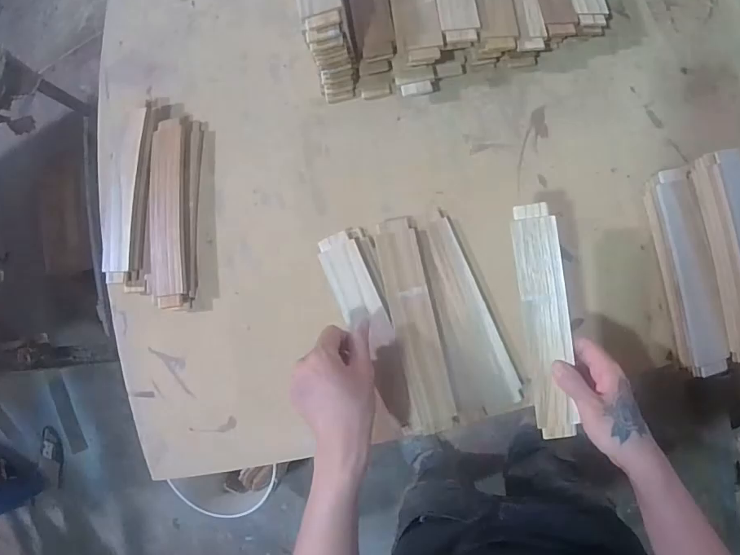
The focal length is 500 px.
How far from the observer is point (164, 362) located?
0.606 metres

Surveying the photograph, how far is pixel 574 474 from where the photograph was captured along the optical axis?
73.1cm

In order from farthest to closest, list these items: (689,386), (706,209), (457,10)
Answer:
(689,386) → (457,10) → (706,209)

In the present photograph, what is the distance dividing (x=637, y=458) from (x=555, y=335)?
14.6cm

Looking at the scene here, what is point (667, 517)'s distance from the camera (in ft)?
1.174

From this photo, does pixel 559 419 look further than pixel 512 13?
No

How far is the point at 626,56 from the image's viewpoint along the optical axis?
0.560 m

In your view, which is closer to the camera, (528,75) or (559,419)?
(559,419)

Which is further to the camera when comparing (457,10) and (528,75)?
(528,75)

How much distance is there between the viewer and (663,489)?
367 mm

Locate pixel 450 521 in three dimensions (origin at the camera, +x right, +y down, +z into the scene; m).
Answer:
(0.090, 0.306, 0.572)

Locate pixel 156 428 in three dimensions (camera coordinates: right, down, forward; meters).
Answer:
(-0.288, 0.192, 0.597)

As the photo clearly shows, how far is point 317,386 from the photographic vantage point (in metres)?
0.452

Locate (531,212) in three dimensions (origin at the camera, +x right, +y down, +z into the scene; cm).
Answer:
(15.9, -6.5, 47.6)

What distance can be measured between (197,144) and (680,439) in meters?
1.421

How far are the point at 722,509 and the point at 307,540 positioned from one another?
1.406 m

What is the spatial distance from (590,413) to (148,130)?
2.046ft

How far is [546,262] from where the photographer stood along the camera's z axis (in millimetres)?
469

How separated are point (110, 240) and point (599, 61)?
26.55 inches

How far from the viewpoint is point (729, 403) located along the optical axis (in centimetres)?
113.6

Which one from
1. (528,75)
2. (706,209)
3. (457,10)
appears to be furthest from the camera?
(528,75)

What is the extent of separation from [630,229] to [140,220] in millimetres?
611

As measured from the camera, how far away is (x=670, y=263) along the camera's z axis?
0.495 meters
